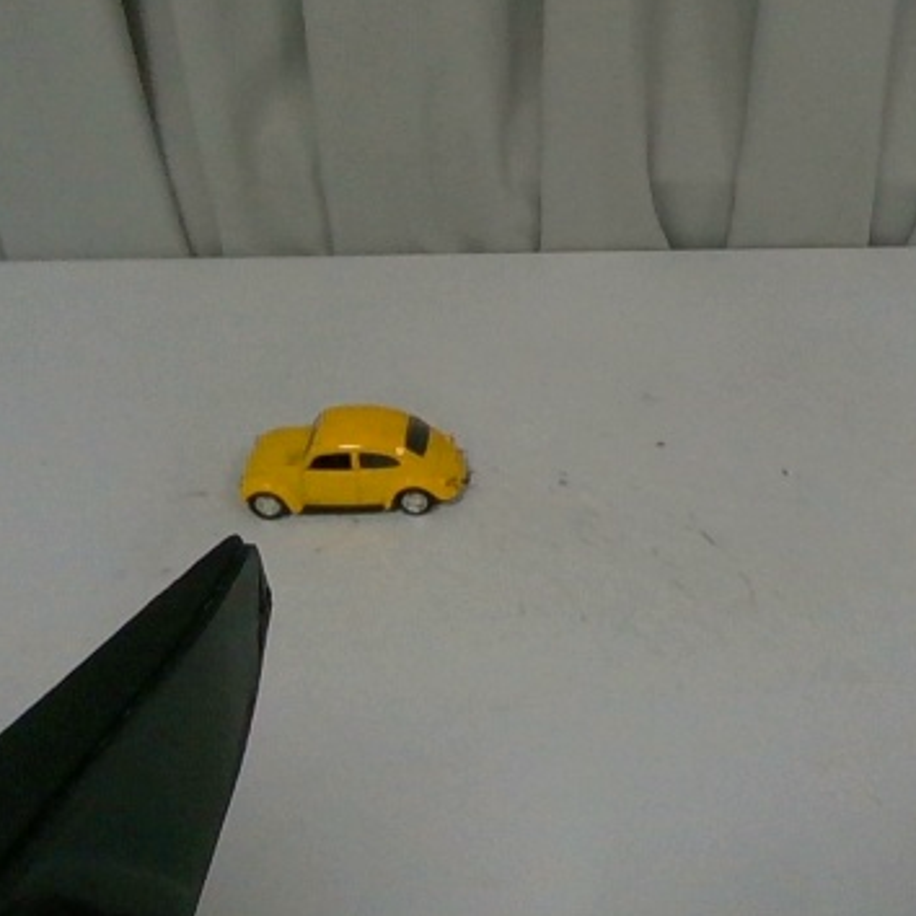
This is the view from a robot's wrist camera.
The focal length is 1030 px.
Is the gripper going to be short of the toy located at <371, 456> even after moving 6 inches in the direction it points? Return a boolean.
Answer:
True
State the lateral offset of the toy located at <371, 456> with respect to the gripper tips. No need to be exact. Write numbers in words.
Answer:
Left: four inches.
